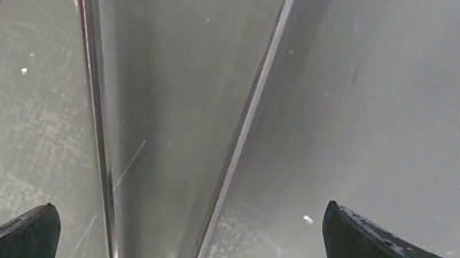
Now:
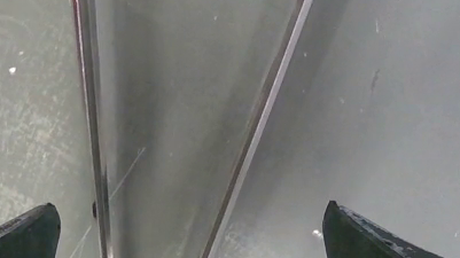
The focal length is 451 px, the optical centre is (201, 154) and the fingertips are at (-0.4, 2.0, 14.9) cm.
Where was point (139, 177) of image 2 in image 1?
[141, 167]
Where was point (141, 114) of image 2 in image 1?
[142, 109]
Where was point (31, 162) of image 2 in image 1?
[41, 155]
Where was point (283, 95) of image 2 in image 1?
[270, 90]
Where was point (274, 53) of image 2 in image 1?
[262, 51]
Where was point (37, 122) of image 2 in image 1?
[46, 117]
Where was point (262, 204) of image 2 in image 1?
[255, 192]
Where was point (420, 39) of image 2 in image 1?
[397, 36]
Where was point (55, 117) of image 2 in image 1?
[63, 113]
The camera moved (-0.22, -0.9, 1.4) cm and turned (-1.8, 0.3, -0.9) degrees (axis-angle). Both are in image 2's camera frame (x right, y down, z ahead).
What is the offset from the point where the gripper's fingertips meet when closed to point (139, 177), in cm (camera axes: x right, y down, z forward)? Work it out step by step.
In image 1: (141, 167)
Lens distortion: small
Corrected for the turn = (141, 167) rotated by (1.8, -0.3, 0.9) degrees = (139, 152)
Shift in y = 152 - 177 = -25 px
Pixels from centre = 152 - 154 = -2 px
Depth = (focal length × move down - pixels from centre × move ahead) / shift = (451 × (-0.9) - (-2) × 1.4) / (-25) = (-405.9 - (-2.8)) / (-25) = -403.1 / (-25) = 16.1 cm
Right of the camera = (x - centre x) × depth / focal length = (139 - 201) × 16.1 / 451 = -2.2 cm
Down from the camera = (y - centre y) × depth / focal length = (177 - 154) × 16.1 / 451 = 0.8 cm
Offset = (right, down, depth) - fingertips = (-2.2, 0.8, 16.1) - (-0.4, 2.0, 14.9) = (-1.8, -1.2, 1.2) cm
Between the fingers? no
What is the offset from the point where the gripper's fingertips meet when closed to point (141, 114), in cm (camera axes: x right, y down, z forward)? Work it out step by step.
In image 1: (142, 109)
Lens distortion: small
Corrected for the turn = (142, 109) rotated by (1.8, -0.3, 0.9) degrees = (140, 94)
Shift in y = 94 - 114 = -20 px
Pixels from centre = 94 - 154 = -60 px
Depth = (focal length × move down - pixels from centre × move ahead) / shift = (451 × (-0.9) - (-60) × 1.4) / (-20) = (-405.9 - (-84)) / (-20) = -321.9 / (-20) = 16.1 cm
Right of the camera = (x - centre x) × depth / focal length = (141 - 201) × 16.1 / 451 = -2.1 cm
Down from the camera = (y - centre y) × depth / focal length = (114 - 154) × 16.1 / 451 = -1.4 cm
Offset = (right, down, depth) - fingertips = (-2.1, -1.4, 16.1) - (-0.4, 2.0, 14.9) = (-1.7, -3.4, 1.2) cm
Between the fingers? no
